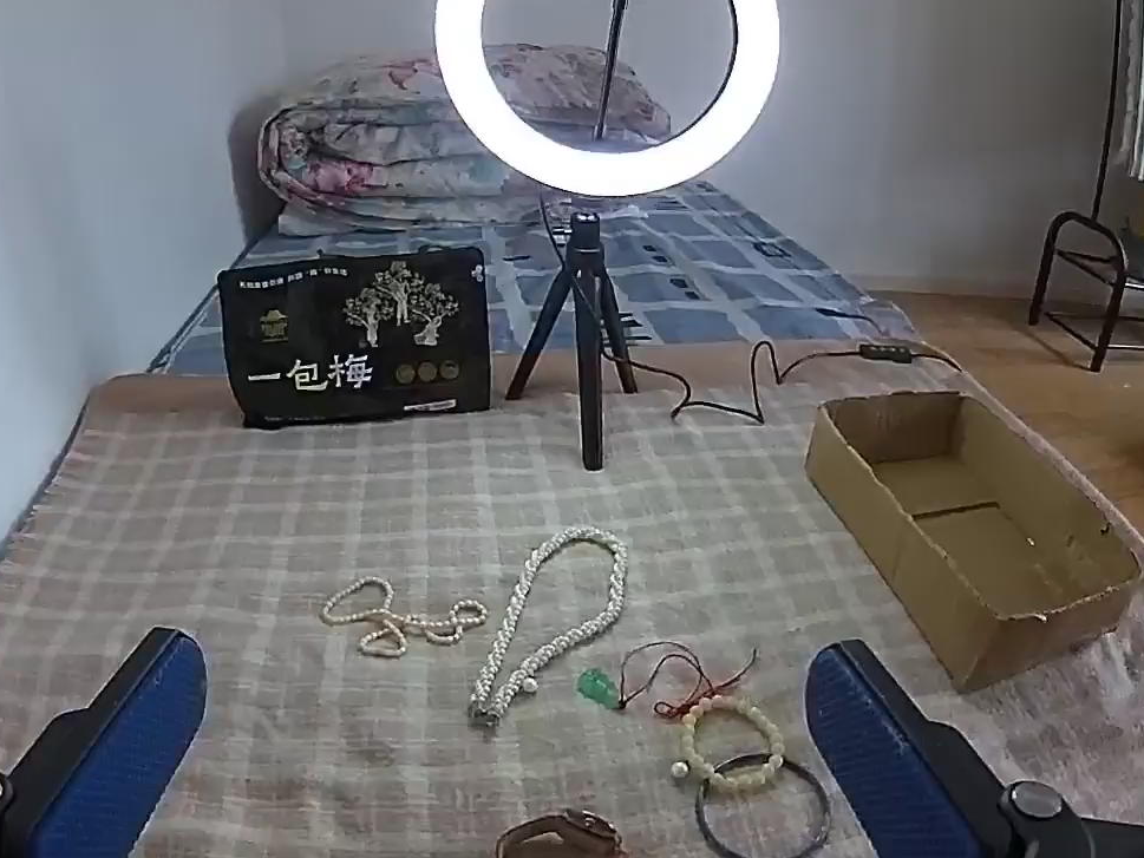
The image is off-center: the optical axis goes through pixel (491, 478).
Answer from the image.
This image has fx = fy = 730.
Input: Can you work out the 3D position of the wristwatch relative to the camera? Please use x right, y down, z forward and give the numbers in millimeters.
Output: 43, 181, 295
